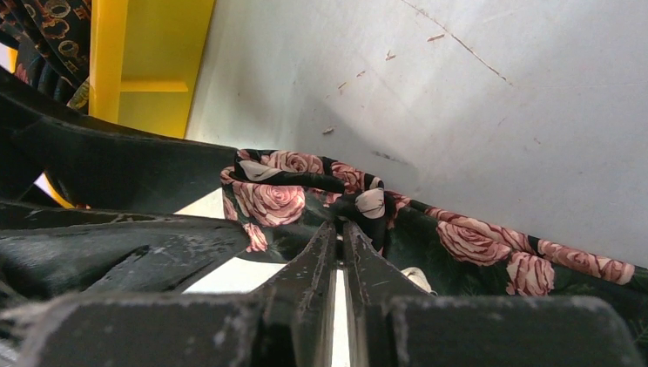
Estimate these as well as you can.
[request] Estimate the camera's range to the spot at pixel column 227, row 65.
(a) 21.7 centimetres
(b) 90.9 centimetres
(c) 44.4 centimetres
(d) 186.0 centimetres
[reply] a
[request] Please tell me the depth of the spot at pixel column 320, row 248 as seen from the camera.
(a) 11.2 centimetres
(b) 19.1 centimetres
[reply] a
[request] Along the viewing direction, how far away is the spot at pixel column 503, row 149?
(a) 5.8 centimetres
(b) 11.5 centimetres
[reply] b
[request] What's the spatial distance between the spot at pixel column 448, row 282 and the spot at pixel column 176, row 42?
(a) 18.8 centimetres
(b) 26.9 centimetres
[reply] a
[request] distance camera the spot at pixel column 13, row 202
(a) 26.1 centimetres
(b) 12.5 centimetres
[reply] b
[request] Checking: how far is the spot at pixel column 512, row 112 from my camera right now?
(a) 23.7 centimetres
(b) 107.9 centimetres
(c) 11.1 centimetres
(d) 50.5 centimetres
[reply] c
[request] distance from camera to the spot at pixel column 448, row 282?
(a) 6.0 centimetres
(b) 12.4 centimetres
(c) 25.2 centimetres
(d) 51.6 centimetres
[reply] b
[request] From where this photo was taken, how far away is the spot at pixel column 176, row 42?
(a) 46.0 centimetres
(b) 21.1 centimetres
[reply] b
